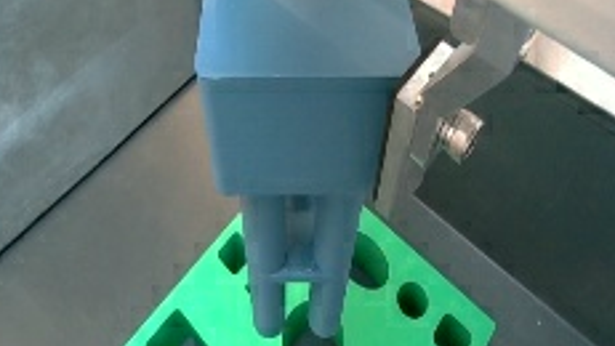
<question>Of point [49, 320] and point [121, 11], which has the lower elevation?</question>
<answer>Point [49, 320]</answer>
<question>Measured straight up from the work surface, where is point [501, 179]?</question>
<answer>7.7 centimetres</answer>
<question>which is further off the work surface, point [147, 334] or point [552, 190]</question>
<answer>Point [552, 190]</answer>
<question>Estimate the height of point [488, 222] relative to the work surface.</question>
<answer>3.3 centimetres</answer>
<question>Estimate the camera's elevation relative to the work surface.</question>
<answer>38.5 centimetres</answer>
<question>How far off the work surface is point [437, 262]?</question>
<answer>0.0 centimetres</answer>
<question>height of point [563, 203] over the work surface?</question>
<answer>9.3 centimetres</answer>
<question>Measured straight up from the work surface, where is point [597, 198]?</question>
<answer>11.2 centimetres</answer>
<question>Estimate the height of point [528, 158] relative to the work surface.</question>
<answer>10.7 centimetres</answer>
